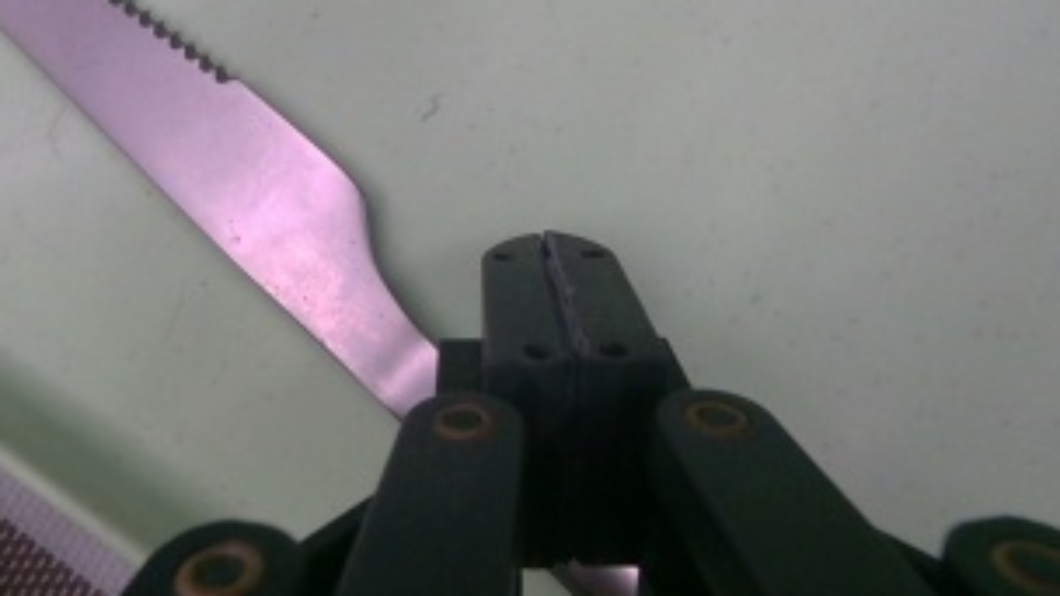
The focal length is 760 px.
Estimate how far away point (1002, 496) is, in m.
0.105
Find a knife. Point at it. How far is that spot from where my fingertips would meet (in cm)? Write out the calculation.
Where the fingertips would meet: pixel (549, 287), depth ≈ 11.2 cm
Knife: pixel (197, 148), depth ≈ 11.7 cm
Ahead = object depth − fingertip depth = 11.7 − 11.2 = 0.5 cm
Right of the fingertips ≈ -5.4 cm
Down from the fingertips ≈ -2.1 cm
Distance = √(ahead² + right² + down²) = √(0.5² + (-5.4)² + (-2.1)²) = 5.8 cm
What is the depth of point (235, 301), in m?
0.115
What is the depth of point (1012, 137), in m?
0.108
